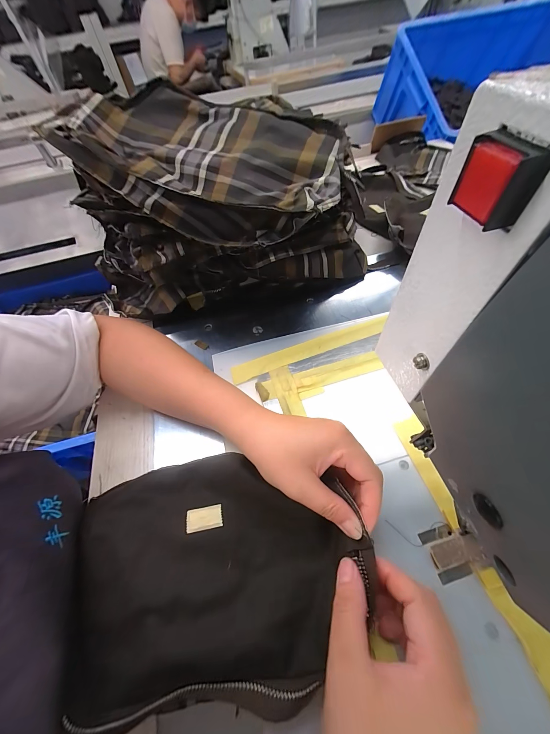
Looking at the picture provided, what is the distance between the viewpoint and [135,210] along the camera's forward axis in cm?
30.6

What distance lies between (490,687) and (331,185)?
1.273 feet

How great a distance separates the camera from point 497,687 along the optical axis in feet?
0.565

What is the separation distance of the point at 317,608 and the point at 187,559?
106mm

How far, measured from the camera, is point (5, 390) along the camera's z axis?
0.217 metres

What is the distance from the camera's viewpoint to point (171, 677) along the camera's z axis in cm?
17.9

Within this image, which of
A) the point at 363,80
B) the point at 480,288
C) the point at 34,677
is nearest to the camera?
the point at 480,288

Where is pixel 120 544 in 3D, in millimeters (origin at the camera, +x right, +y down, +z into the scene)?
(-128, 147, 221)

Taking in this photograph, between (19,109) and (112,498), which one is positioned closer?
(112,498)

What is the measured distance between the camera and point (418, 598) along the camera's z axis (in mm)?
160

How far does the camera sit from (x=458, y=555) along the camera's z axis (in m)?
0.206

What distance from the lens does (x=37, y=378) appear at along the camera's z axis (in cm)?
23.9

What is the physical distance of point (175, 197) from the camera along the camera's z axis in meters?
0.244

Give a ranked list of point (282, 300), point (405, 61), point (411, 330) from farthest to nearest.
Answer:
point (405, 61), point (282, 300), point (411, 330)

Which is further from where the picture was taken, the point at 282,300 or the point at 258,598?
the point at 282,300

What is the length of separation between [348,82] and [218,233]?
3.449 feet

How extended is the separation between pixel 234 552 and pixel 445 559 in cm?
16.6

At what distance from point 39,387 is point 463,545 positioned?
38.2 centimetres

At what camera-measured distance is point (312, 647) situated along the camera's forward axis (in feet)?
0.591

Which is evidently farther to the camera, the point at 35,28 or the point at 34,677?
the point at 35,28

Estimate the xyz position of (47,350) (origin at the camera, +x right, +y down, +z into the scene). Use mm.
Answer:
(-207, -15, 243)

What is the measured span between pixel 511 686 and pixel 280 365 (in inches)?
11.53

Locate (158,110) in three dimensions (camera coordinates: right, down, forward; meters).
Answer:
(-0.131, -0.288, 0.300)
